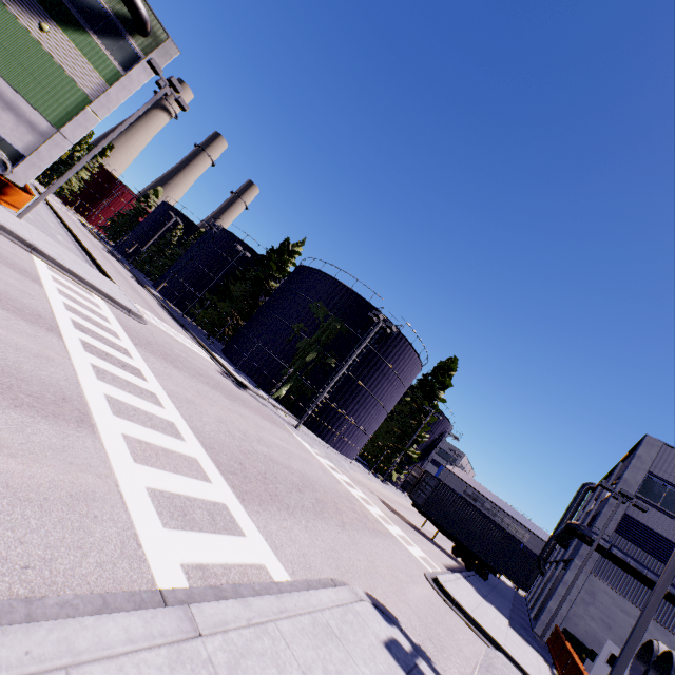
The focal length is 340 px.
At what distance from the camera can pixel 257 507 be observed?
7.48m

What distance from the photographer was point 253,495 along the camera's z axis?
794 centimetres

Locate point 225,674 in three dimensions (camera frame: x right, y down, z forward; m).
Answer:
(-1.01, 3.03, 3.03)

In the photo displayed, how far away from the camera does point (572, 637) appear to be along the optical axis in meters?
19.3

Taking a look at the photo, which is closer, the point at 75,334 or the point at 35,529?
the point at 35,529

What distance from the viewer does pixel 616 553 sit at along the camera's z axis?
2028cm

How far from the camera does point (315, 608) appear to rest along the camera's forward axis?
5.02m

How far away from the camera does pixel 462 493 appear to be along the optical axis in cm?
6756

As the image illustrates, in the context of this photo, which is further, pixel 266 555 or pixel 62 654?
pixel 266 555

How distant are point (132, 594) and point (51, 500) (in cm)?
138

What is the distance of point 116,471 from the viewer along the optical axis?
495 centimetres

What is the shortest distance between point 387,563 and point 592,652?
1895cm

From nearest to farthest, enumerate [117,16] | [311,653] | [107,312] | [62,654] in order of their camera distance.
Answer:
[62,654] < [311,653] < [107,312] < [117,16]

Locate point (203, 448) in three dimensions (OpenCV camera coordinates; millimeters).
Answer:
(-3259, 2697, 8180)

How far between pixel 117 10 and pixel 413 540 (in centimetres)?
3713

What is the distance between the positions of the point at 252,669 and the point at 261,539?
314 cm

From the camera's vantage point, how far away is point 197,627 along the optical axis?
128 inches

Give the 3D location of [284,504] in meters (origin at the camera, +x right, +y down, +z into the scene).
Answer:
(-1.40, 4.40, 8.88)

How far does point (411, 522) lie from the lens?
2602 centimetres

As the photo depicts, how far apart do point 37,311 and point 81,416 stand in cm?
442

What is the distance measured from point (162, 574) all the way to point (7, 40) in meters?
29.7

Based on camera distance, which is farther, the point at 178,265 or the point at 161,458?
the point at 178,265

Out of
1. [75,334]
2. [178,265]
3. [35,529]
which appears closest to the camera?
[35,529]
